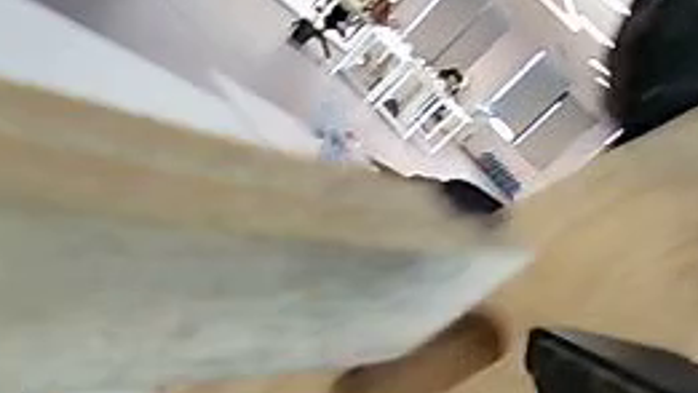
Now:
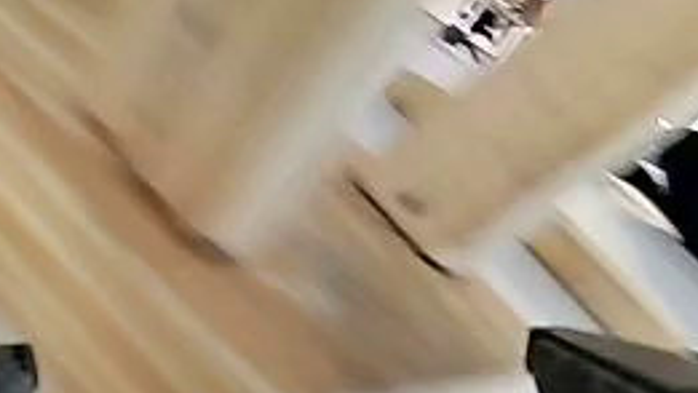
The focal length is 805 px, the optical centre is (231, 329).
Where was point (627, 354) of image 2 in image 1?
on the gripper
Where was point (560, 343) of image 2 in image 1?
on the gripper
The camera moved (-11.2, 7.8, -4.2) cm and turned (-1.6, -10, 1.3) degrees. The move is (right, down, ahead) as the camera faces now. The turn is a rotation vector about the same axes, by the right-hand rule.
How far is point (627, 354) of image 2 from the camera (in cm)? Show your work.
Same point in image 1: it moves with the camera, so can't triangulate
Depth ≈ 8.6 cm
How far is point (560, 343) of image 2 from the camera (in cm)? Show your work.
Same point in image 1: it moves with the camera, so can't triangulate
Depth ≈ 9.3 cm
